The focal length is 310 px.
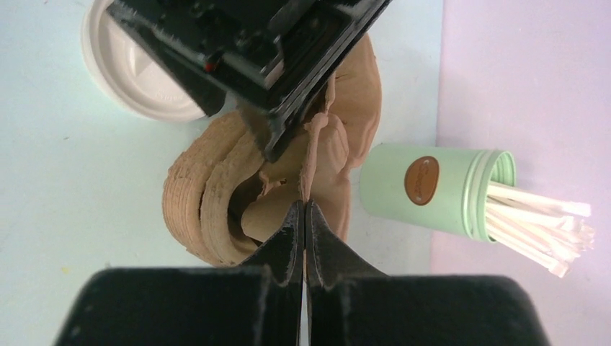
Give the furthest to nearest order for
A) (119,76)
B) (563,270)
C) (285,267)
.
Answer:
1. (563,270)
2. (119,76)
3. (285,267)

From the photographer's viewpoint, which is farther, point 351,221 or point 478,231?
point 351,221

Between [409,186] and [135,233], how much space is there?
28.3 cm

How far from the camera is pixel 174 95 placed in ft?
0.71

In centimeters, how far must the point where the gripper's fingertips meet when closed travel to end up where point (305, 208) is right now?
1.8

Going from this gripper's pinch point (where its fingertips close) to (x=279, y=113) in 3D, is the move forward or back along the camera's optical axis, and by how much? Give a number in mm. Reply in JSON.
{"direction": "back", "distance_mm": 36}

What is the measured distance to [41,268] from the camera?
7.86 inches

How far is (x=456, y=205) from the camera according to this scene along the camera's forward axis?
1.073 ft

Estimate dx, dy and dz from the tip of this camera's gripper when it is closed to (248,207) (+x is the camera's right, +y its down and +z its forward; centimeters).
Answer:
(-3.0, 0.1, 1.6)

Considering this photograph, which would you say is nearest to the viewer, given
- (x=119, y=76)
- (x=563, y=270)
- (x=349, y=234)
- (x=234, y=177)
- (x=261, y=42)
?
(x=261, y=42)

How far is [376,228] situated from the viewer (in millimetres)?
456

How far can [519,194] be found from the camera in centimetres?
35.6

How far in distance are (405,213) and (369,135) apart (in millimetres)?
203

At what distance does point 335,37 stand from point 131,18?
0.283 feet

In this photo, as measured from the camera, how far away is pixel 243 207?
0.561ft

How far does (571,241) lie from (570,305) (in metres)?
0.19

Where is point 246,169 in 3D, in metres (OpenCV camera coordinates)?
(-0.033, -0.002, 0.166)

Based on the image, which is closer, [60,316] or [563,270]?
[60,316]

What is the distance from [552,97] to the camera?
16.87 inches

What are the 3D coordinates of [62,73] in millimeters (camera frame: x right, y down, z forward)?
(-156, -63, 196)

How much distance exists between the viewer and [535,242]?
32.8 cm

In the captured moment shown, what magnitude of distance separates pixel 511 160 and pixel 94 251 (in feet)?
1.37

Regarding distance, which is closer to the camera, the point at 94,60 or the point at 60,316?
the point at 94,60

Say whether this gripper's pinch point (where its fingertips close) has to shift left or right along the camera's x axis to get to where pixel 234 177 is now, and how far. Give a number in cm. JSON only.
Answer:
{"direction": "left", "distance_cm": 3.8}

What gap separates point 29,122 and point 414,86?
1.521 ft

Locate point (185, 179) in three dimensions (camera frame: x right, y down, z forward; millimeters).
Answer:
(-72, 4, 183)

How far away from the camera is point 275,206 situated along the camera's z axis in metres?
0.15
